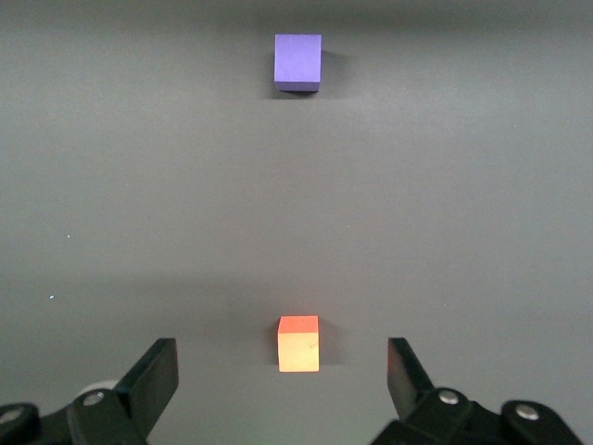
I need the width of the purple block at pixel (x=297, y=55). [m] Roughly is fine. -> 0.06 meters
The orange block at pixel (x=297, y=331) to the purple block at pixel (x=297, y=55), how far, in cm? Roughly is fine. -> 39 centimeters
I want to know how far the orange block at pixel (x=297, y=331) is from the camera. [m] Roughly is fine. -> 0.54 meters
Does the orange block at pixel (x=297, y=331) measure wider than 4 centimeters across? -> yes
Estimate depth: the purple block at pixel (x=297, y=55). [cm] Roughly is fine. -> 47 centimeters
